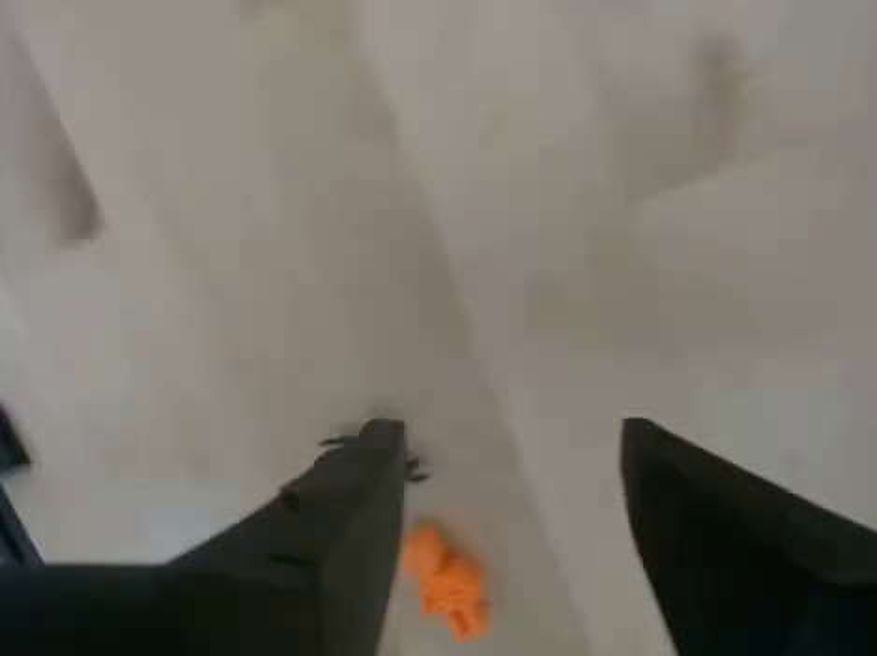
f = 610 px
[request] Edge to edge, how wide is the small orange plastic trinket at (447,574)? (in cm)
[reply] Roughly 1.9 centimeters
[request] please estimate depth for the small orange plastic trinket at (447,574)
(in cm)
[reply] Roughly 16.7 centimeters
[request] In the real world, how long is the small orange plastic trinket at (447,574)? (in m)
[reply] Roughly 0.035 meters
